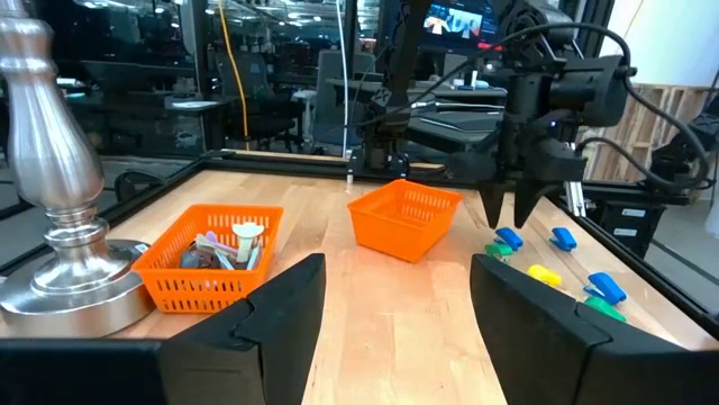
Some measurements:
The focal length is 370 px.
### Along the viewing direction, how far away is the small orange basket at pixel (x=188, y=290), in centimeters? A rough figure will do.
33 cm

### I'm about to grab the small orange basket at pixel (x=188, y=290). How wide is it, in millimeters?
119 mm

